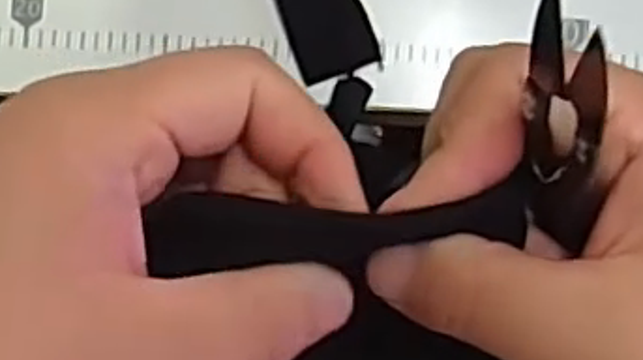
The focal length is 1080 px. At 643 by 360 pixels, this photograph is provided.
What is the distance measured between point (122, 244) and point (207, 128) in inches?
1.12

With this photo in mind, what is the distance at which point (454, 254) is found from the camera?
0.726 feet

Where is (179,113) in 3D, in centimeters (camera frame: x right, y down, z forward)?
(-2.8, -1.3, 21.4)

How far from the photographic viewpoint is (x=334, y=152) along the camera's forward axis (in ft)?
0.741

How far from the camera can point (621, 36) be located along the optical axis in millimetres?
403

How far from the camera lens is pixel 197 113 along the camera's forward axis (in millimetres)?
216

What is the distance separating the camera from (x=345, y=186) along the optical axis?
22.7cm

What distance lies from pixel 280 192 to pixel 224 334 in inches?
1.36

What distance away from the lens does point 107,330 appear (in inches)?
8.29

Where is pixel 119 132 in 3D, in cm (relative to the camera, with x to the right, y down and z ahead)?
(-3.9, -0.9, 21.1)

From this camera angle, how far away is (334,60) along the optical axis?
0.394 m

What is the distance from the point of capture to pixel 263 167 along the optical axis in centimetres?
23.4

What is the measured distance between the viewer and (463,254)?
0.724 ft

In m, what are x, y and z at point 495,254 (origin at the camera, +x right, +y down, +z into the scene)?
(0.036, 0.015, 0.220)
